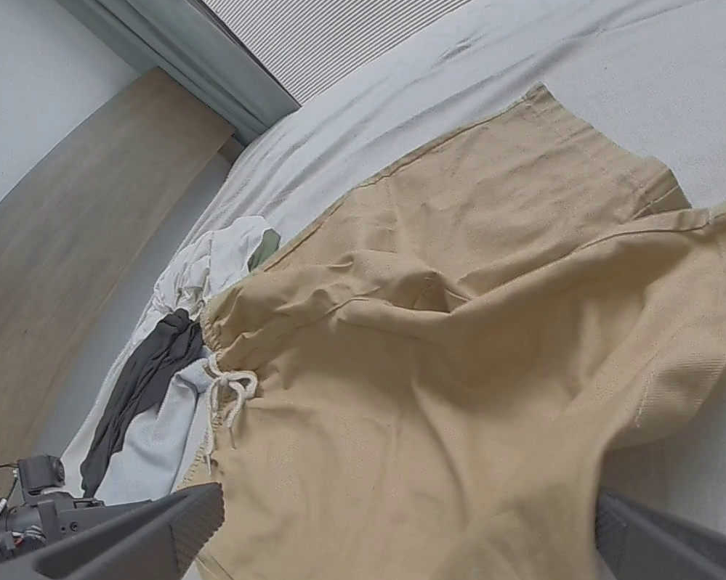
**Question:** How far back from the lens is the spot at pixel <319, 274>? No need to be exact.
**Answer:** 266mm

**Question:** Tell me the distance from the viewpoint to the spot at pixel <162, 210>. No need to be exact.
**Answer:** 1075mm

**Question:** Looking from the camera, how much further away is the spot at pixel <97, 64> than the spot at pixel <489, 36>? No need to be exact.
**Answer:** 546mm

